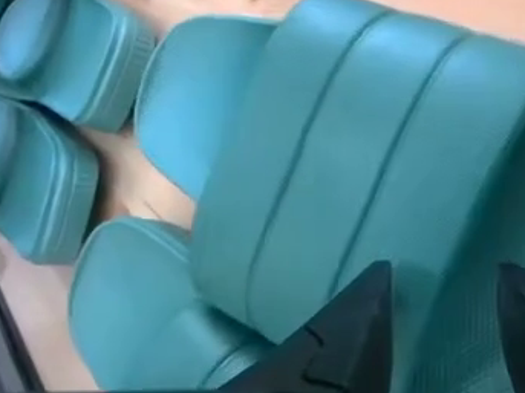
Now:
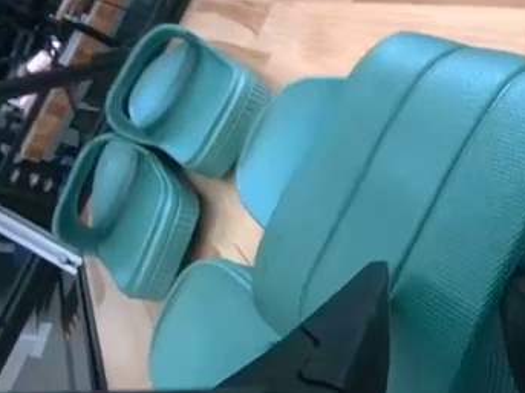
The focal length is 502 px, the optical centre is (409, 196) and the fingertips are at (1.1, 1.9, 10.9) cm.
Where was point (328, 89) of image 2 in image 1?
[222, 33]
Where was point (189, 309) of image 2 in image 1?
[105, 272]
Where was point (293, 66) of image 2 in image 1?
[178, 5]
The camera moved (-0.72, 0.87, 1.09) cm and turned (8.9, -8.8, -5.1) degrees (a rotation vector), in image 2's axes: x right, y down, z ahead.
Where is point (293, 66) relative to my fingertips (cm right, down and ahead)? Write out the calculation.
Match in image 1: (178, 5)
Lens distortion: small
Without the rotation = (178, 5) rotated by (-8.9, 8.8, 5.1) degrees = (287, 83)
Shift in y = 83 - 66 = 17 px
Pixels from centre = 83 - 196 = -113 px
Depth = (focal length * move down - pixels from centre * move ahead) / shift = (502 * 0.87 - (-113) * 1.09) / 17 = (436.74 - (-123.17)) / 17 = 559.91 / 17 = 32.9 cm
Right of the camera = (x - centre x) * depth / focal length = (293 - 409) * 32.9 / 502 = -7.6 cm
Down from the camera = (y - centre y) * depth / focal length = (66 - 196) * 32.9 / 502 = -8.5 cm
From the fingertips = (right, down, depth) - fingertips = (-7.6, -8.5, 32.9) - (1.1, 1.9, 10.9) = (-8.7, -10.4, 22.0) cm
Would closing now pinch that exact spot? no
